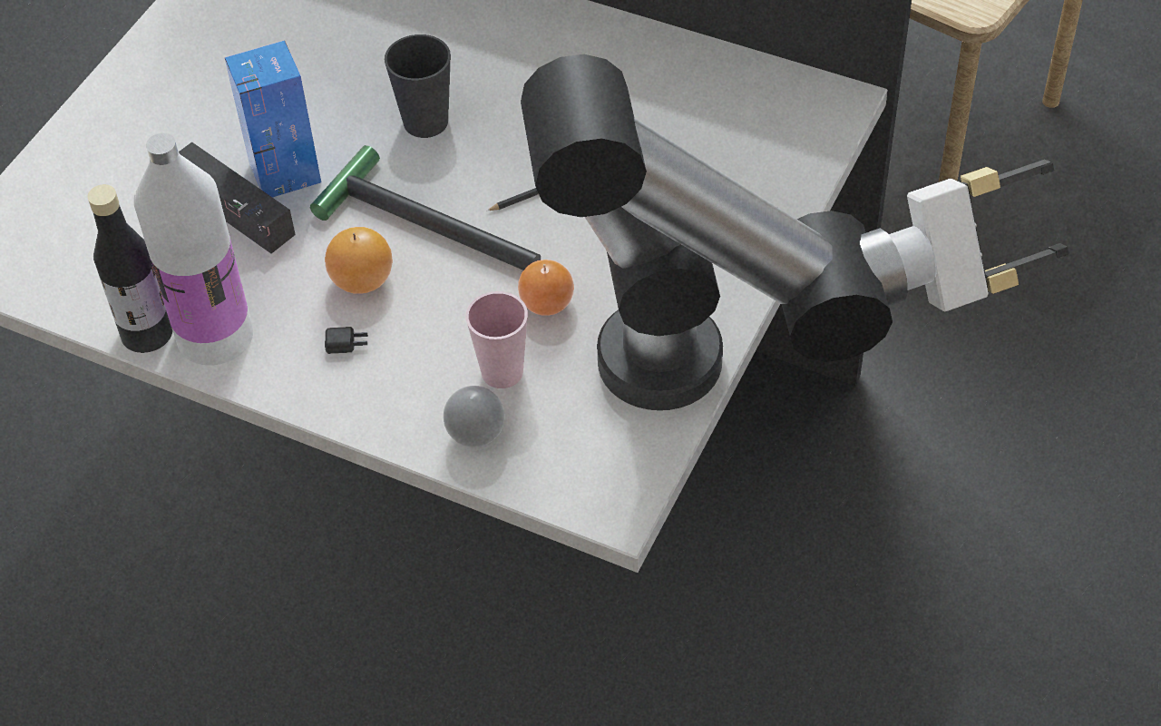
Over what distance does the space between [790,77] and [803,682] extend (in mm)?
806

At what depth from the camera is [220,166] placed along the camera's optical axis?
2.323m

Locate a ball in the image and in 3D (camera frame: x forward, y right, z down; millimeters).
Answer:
(473, 416), at (2064, -113, 56)

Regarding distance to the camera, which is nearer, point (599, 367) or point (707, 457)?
point (599, 367)

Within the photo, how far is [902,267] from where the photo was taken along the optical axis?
6.537 ft

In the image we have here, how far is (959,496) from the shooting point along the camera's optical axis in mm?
2783

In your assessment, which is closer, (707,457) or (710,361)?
(710,361)

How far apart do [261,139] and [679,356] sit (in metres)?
0.568

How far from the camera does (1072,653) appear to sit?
262.1cm

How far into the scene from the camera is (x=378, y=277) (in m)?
2.217

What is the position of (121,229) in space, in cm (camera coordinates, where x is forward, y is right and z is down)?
(207.4, -49.1, -14.3)

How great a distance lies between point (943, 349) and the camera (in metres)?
2.948

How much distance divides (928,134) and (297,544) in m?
1.260

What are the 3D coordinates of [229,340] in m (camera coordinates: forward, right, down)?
(2.173, -0.394, -0.025)

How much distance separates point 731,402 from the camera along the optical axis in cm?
289.9

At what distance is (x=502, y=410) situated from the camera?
208.7 centimetres

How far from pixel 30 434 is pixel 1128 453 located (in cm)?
162.3

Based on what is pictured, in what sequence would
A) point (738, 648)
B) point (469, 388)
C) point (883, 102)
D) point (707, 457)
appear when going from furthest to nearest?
point (707, 457) → point (738, 648) → point (883, 102) → point (469, 388)

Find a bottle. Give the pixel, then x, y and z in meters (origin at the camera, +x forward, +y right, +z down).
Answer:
(192,256), at (2.051, -0.410, -0.113)
